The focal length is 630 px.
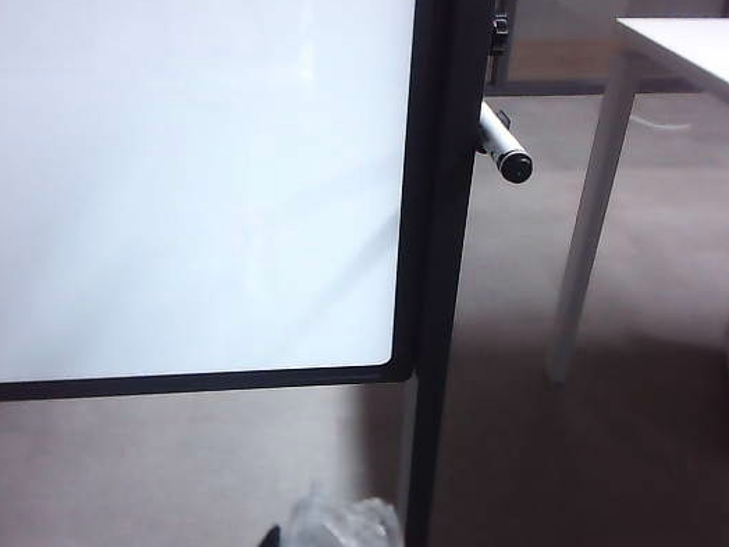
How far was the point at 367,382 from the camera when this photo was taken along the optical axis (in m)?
0.45

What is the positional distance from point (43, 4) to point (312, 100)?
13.7cm

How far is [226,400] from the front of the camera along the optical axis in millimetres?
1374

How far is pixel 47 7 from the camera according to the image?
1.008ft

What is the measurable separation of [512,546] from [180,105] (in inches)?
39.11

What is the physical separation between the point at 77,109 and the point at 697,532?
1.19 m

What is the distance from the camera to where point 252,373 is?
0.44m

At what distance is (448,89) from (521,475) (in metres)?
1.03

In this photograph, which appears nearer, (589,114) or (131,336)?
(131,336)

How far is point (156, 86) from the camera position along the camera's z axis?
1.089 ft

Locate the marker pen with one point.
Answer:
(505,145)

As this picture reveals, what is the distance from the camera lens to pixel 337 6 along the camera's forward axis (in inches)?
12.63

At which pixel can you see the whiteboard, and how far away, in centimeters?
(149,166), 35.5 centimeters

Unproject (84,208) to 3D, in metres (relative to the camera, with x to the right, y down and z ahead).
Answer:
(-0.162, -0.038, 0.364)

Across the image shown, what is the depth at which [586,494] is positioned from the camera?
1.17 metres

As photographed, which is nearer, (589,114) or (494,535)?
(494,535)

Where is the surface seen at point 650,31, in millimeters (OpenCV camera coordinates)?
(467, -396, 1062)

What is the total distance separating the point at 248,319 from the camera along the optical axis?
0.42 meters
